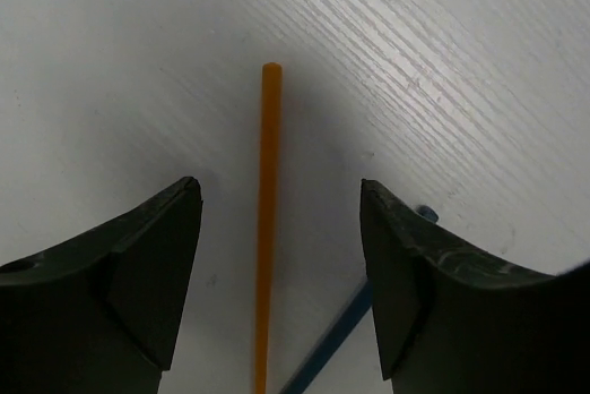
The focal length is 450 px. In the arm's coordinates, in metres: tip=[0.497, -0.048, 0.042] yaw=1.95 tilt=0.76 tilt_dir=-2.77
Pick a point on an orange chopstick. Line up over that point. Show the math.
Orange chopstick: at (271, 71)
Spot straight below the gripper: (281, 172)
Error right in the picture ~ -0.003 m
Error up in the picture ~ 0.040 m
Picture right, in the arm's axes = (cos(yaw), sin(yaw)) = (cos(1.95), sin(1.95)) = (-0.370, 0.929)
Picture up, in the arm's axes = (-sin(yaw), cos(yaw)) = (-0.929, -0.370)
Move = error right * picture right + error up * picture up = -0.003 * (-0.370, 0.929) + 0.040 * (-0.929, -0.370) = (-0.036, -0.018) m
Goal = tip + move = (0.497, -0.048) + (-0.036, -0.018) = (0.461, -0.066) m
Distance to move = sqrt((-0.036)**2 + (-0.018)**2) = 0.040 m
Already lined up (within 0.02 m)? 0.040 >= 0.02, so no
